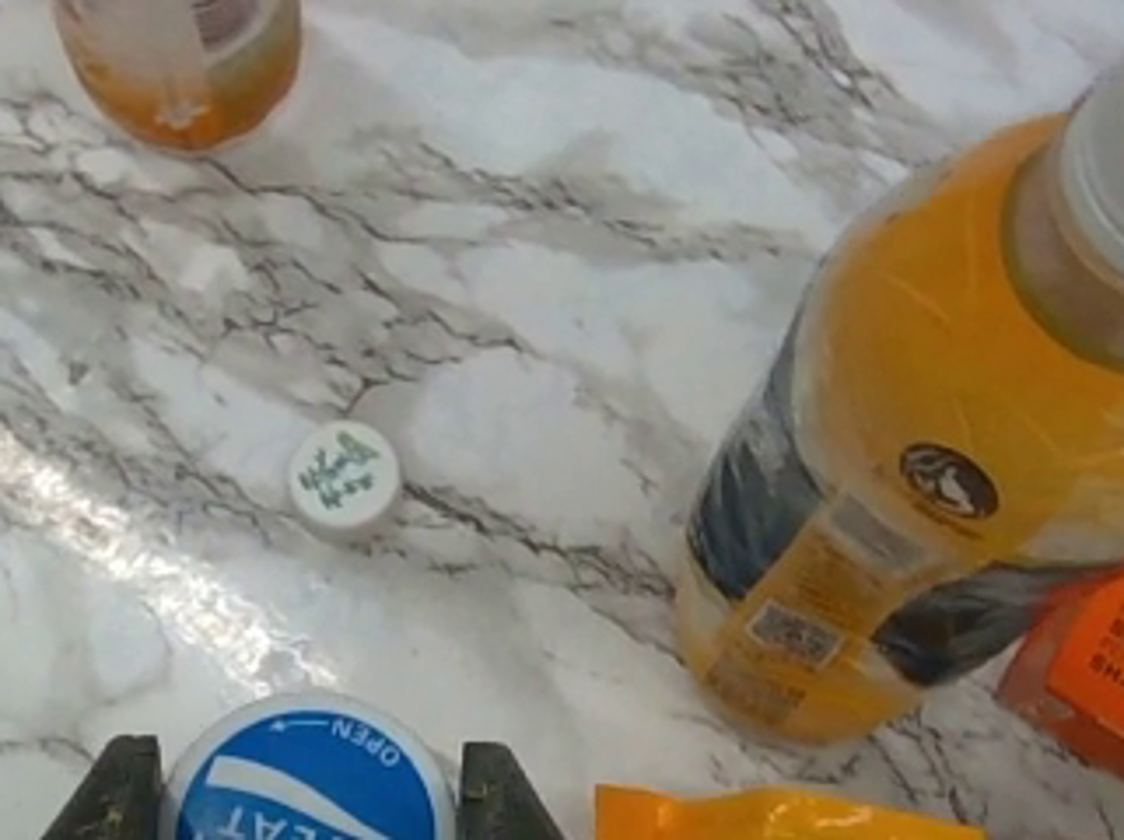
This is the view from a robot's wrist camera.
### Would tapping the blue cap at (309, 834) from the left move it closer to the middle of the image?
yes

### If the two vertical halves of the frame changed places, would the loose white cap at (344, 474) be found to the right of the centre line?
yes

### If the blue cap at (309, 834) gets towed away from the middle of the image, which side goes first, left or right?
left

### To shove the loose white cap at (344, 474) toward the middle of the image, which side of it do you press on, left or right?
left

